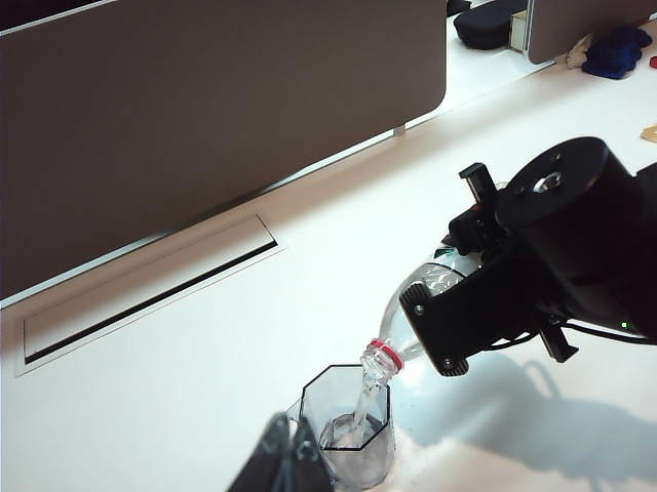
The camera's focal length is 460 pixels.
Depth to the spot at pixel (118, 119), please. (Unit: millimetres) No need to be exact.
around 636 mm
the depth at the spot at pixel (576, 34)? (Unit: millimetres) No need to be exact.
around 969 mm
So which is further, the spot at pixel (49, 404) or the spot at pixel (159, 271)?
the spot at pixel (159, 271)
From where the camera stands, is the spot at pixel (547, 83) or the spot at pixel (101, 219) closer?
the spot at pixel (101, 219)
